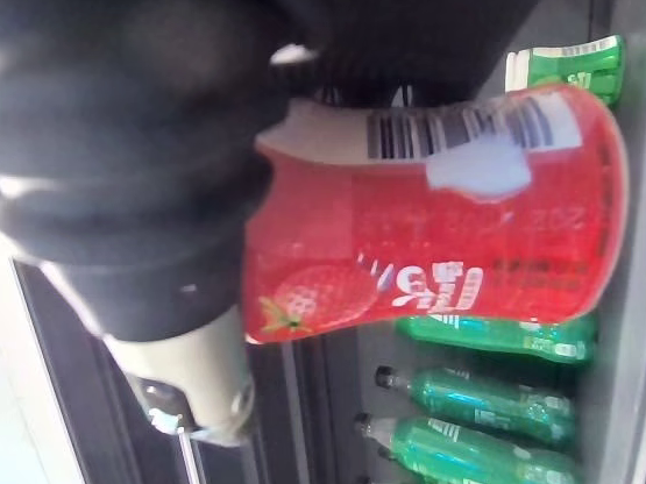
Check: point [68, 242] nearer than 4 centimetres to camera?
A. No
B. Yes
A
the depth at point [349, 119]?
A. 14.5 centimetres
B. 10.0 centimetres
B
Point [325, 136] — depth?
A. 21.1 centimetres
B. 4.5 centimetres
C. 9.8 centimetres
C
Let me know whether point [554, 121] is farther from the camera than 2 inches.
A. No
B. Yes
B
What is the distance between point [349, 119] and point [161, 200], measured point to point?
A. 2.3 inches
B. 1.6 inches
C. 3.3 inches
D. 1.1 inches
A
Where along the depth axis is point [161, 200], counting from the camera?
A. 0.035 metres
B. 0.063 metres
B
